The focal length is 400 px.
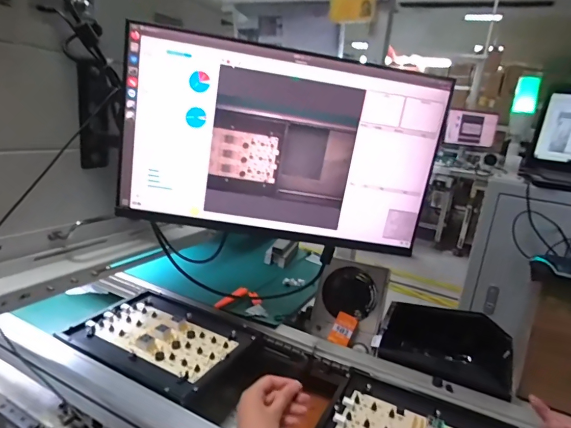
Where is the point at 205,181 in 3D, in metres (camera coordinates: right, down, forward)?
(-0.140, -0.057, 0.692)

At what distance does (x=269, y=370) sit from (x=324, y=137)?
0.474 metres

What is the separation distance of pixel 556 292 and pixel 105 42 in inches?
37.47

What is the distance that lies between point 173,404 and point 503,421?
51.0cm

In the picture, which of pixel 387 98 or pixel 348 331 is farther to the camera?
pixel 348 331

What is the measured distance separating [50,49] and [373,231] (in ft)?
2.051

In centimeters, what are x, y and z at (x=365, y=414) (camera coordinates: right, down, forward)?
(12.4, 31.2, 61.7)

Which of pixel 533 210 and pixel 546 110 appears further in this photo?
pixel 546 110

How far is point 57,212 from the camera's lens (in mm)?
701

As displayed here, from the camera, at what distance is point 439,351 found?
0.839 m

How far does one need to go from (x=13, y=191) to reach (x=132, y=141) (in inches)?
7.73

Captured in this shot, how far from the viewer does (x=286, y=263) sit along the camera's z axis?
1154 mm

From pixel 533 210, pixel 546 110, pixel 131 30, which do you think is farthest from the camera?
pixel 546 110

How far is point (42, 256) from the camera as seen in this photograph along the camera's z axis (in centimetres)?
67.7

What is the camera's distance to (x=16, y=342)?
697mm

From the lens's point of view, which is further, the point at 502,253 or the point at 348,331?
the point at 502,253

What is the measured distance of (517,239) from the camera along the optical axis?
95.5 cm

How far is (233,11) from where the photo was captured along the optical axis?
1025 mm

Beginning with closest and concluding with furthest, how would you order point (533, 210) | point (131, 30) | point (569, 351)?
point (131, 30), point (569, 351), point (533, 210)

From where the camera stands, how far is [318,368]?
0.759 meters

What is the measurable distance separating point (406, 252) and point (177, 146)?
0.463 m

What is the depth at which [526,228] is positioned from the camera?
934mm

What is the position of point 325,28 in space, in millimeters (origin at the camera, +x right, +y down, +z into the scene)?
(95, -440, 942)
